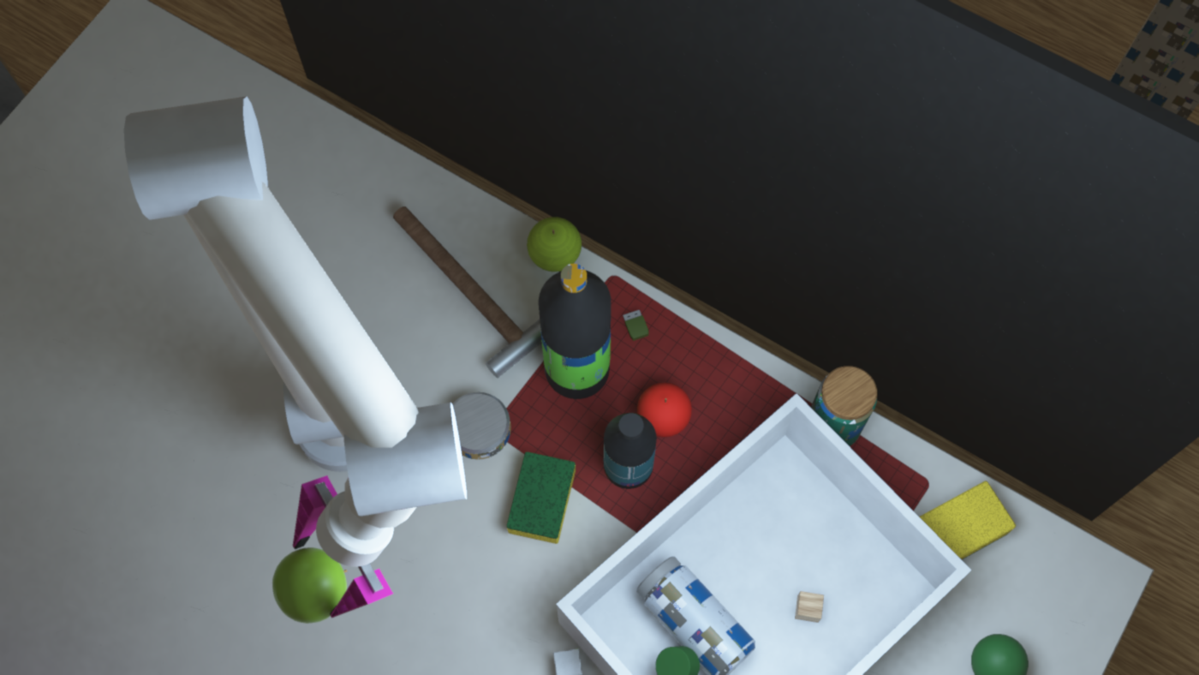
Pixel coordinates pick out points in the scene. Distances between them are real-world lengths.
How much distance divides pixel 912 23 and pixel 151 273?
1.076 m

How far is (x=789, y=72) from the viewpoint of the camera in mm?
1917

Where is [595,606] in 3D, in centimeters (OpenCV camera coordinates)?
(-0.5, 34.2, 185.5)

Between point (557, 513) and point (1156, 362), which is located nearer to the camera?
point (557, 513)

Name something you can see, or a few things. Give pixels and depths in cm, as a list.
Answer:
- bottle (629, 450): 179.1 cm
- plug (635, 325): 198.8 cm

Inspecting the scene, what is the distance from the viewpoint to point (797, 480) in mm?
1916

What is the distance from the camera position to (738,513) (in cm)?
190.0

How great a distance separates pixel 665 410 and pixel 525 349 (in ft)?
0.707

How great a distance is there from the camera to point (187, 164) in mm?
1189

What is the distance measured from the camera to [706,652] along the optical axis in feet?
5.812

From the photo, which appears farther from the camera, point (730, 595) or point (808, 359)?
point (808, 359)

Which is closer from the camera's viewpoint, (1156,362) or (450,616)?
(450,616)

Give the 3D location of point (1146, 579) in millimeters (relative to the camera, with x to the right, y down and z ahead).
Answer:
(701, 310, 1872)

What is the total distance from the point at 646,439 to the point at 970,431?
0.953 m

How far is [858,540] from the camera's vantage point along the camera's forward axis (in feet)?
6.191

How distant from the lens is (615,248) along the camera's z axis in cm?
275.0

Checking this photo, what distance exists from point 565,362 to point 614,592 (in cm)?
30.1

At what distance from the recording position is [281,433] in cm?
194.2
